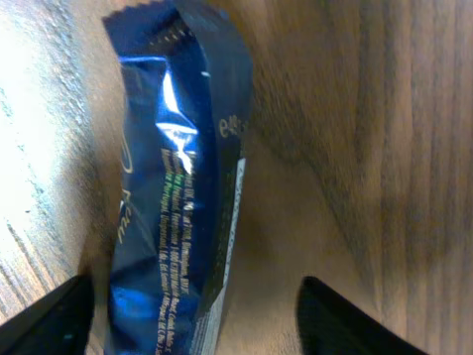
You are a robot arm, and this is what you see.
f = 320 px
### What left-right and up-down translation of the end effector aligns it with the dark blue packet at <177, 41>, leaving depth alone?
Shift 0.2 cm left and 6.9 cm up.

